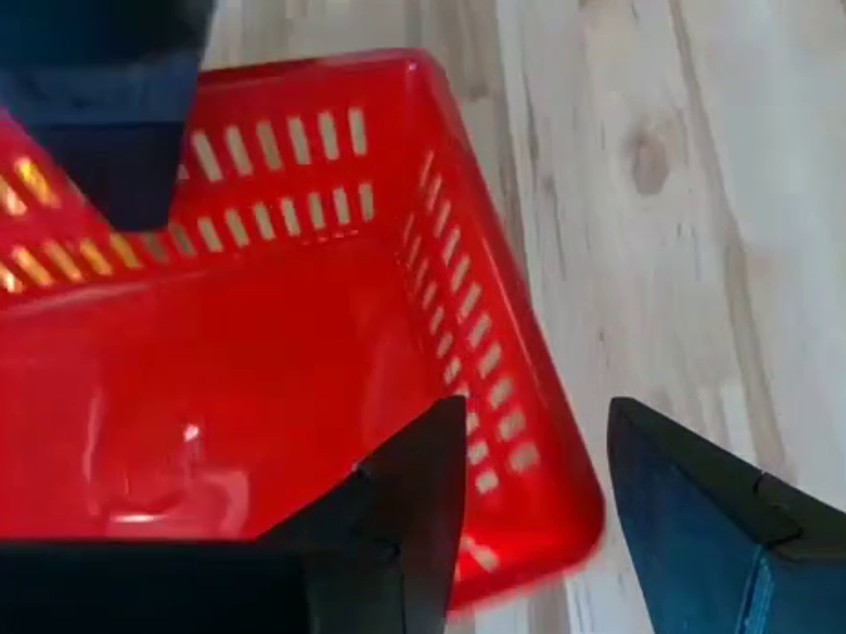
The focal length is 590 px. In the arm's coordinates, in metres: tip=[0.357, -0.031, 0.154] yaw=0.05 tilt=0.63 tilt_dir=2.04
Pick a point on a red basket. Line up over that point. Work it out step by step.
Red basket: pixel (163, 379)
Going straight down, the gripper lands at: (571, 431)
Offset right in the image ≈ -0.168 m
Offset up in the image ≈ 0.024 m
Image right, in the arm's axes = (cos(yaw), sin(yaw)) = (cos(0.05), sin(0.05)) = (0.999, 0.050)
Image up, in the arm's axes = (-sin(yaw), cos(yaw)) = (-0.050, 0.999)
Move = offset right · image right + offset up · image up = -0.168 · (0.999, 0.050) + 0.024 · (-0.050, 0.999) = (-0.169, 0.016) m
Goal = tip + move = (0.357, -0.031) + (-0.169, 0.016) = (0.188, -0.015) m
Length of the move = √((-0.169)² + 0.016²) = 0.170 m
Lined up to begin with (within 0.02 m)? 0.170 ≥ 0.02, so no
